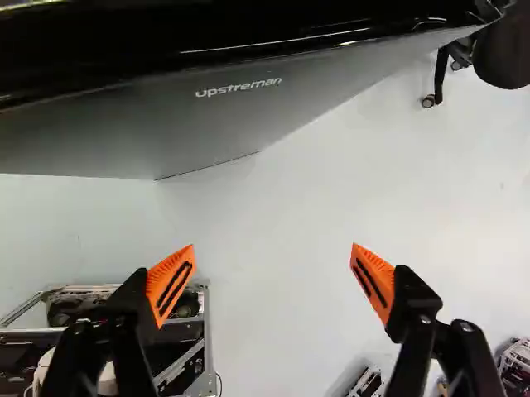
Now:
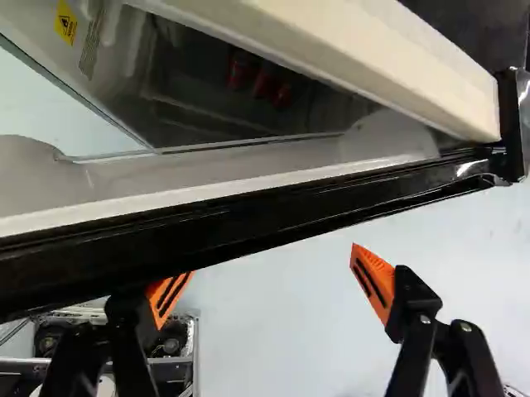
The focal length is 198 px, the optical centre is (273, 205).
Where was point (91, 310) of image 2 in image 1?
[101, 286]
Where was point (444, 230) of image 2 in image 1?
[452, 183]
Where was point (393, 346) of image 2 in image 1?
hidden
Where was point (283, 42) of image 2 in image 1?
out of view
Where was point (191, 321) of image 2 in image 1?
[201, 290]
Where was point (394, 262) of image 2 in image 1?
[402, 219]
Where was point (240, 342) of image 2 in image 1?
[253, 309]
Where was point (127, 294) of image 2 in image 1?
moved
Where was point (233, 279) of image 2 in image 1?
[238, 247]
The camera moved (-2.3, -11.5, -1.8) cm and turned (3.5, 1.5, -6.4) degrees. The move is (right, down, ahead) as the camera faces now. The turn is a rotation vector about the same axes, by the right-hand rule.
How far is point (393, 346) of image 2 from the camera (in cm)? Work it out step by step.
In image 1: hidden, so can't triangulate
Depth by eye ≈ 135.5 cm
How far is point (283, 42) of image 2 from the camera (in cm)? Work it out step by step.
In image 1: out of view, so can't triangulate
Depth by eye ≈ 10.9 cm
